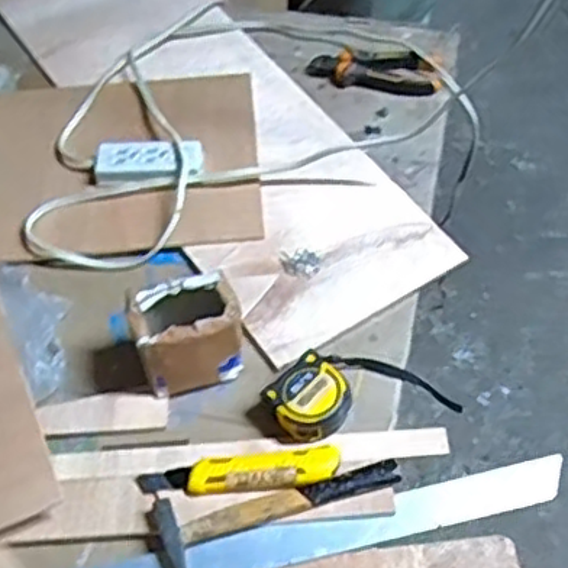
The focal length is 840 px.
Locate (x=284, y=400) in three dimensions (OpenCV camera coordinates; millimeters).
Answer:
(1, 102, 729)

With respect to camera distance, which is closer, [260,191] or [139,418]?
[139,418]

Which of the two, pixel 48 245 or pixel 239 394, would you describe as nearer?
pixel 239 394

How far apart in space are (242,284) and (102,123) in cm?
29.3

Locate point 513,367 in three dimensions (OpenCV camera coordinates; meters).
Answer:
(0.468, 0.170, 1.683)

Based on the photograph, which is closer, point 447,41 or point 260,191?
point 260,191

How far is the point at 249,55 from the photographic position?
3.391 ft

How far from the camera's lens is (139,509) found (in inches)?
27.57

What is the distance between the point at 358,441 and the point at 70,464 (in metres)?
0.253

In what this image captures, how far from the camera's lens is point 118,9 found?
3.689 feet

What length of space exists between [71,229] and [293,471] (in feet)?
1.161

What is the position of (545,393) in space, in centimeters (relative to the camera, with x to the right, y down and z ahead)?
(52.4, 21.9, 164.9)

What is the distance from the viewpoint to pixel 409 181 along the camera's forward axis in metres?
0.936

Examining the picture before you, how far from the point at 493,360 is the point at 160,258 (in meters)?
1.010

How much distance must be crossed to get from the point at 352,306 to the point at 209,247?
16.2 centimetres

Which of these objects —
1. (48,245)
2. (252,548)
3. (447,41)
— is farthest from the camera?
(447,41)

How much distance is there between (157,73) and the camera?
1.012 m

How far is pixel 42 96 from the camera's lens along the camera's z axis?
3.279ft

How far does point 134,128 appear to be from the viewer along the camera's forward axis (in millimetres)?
975

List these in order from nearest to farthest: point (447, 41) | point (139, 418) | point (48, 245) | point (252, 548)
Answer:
point (252, 548)
point (139, 418)
point (48, 245)
point (447, 41)

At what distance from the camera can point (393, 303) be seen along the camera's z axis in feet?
2.704

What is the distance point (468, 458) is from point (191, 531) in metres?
1.021

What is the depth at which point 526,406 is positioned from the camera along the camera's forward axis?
1.636 m
